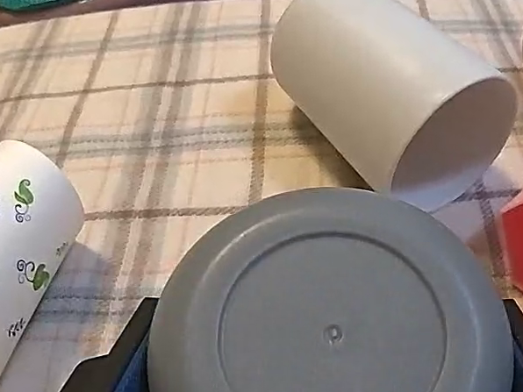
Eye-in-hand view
Query: If this photo were cropped to just its left half, would most of the white cup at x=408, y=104 survive the crop?
Result: no
Query: Were the white cup exchanged with an item placed at the very middle of the picture, in which direction, right or left, would the white cup be carried?
Result: left
